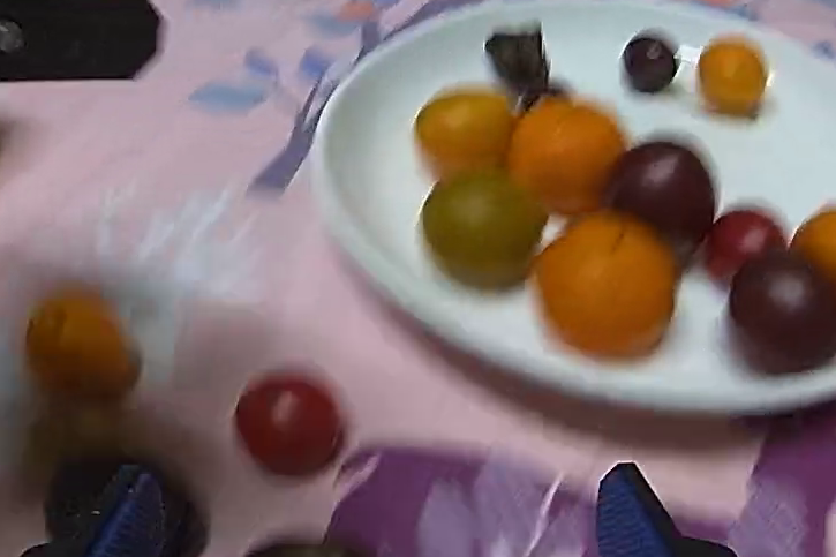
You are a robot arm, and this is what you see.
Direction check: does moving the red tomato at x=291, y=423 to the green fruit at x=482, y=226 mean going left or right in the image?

right

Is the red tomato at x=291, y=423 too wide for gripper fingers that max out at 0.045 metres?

No

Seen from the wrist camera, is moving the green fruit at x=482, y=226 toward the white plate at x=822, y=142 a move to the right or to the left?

right

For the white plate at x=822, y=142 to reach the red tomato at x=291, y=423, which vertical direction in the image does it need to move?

down

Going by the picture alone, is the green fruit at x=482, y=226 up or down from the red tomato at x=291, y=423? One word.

up

